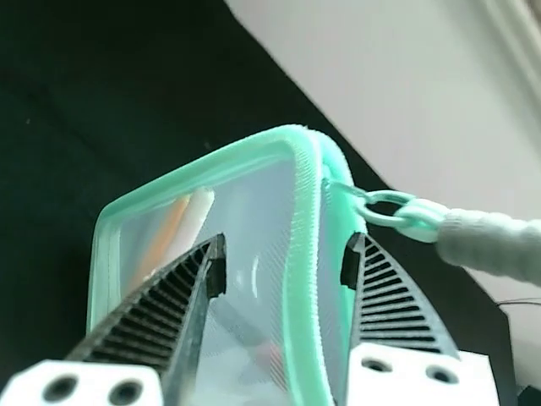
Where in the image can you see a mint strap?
[473, 233]

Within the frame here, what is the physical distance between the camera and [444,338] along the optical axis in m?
0.082

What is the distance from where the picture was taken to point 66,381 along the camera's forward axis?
7.3 centimetres

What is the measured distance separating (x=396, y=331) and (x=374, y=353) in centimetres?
1.1

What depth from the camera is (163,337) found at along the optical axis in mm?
90

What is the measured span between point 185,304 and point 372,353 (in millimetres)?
49

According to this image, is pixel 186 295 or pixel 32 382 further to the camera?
pixel 186 295

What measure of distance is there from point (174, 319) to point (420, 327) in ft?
0.192

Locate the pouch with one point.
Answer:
(253, 245)

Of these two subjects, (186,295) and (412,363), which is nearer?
(412,363)

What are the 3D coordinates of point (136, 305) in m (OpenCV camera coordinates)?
(-0.033, 0.026, 0.096)

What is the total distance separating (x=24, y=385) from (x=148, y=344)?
0.025 metres

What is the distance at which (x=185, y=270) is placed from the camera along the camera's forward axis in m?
0.114

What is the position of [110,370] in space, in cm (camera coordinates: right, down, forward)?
(-3.1, 3.3, 7.5)

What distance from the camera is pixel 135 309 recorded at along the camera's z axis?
0.095 meters

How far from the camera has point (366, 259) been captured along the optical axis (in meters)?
0.117

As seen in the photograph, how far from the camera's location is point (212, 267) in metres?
0.123

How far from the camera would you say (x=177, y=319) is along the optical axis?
96 millimetres
